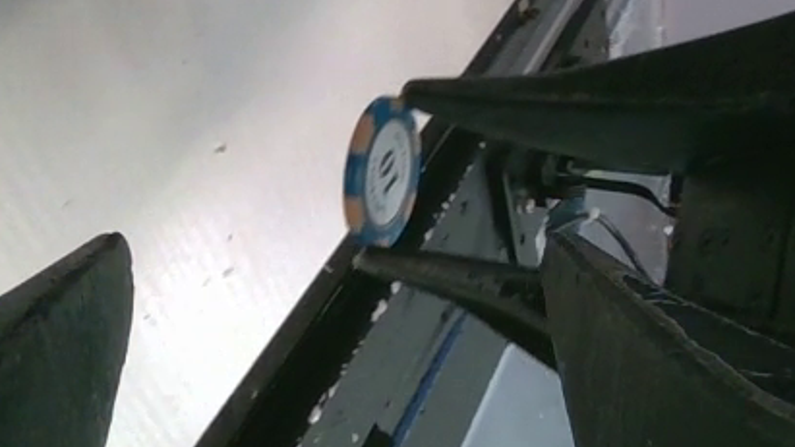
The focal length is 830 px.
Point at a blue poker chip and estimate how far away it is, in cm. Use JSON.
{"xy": [385, 148], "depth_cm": 20.6}
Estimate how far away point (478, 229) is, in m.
0.41
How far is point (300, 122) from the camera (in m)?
0.28
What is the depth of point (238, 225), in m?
0.25
